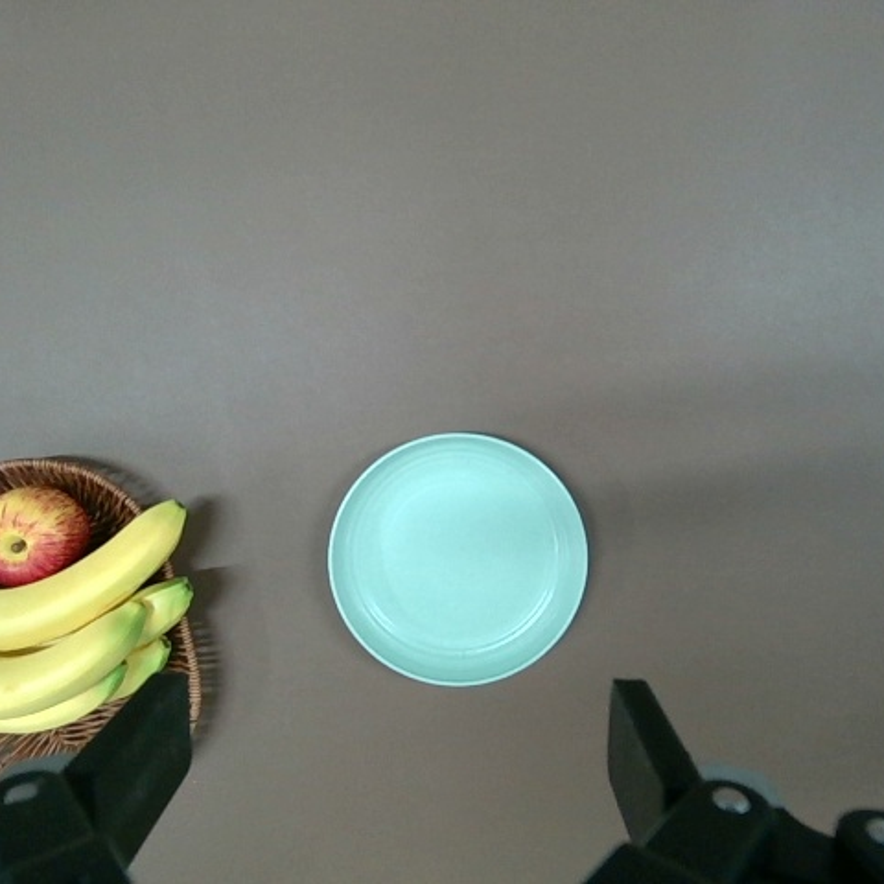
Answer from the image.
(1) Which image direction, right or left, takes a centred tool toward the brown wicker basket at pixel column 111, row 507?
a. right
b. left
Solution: b
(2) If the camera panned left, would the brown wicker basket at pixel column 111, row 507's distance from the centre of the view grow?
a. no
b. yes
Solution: a
